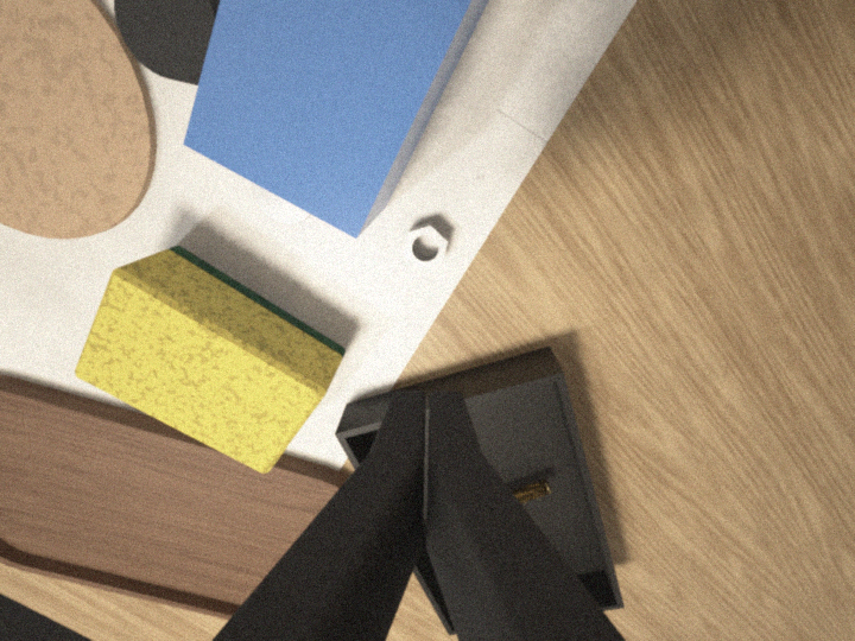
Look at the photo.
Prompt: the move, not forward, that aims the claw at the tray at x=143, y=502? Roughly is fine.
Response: 17 cm to the left; 14 cm down.

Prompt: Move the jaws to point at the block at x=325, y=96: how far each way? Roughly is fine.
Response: 2 cm to the left; 6 cm up.

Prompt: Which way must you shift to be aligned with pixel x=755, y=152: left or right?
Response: Right.

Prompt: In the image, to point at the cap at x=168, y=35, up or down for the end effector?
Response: Up.

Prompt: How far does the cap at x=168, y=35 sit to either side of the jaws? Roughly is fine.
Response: 8 cm to the left.

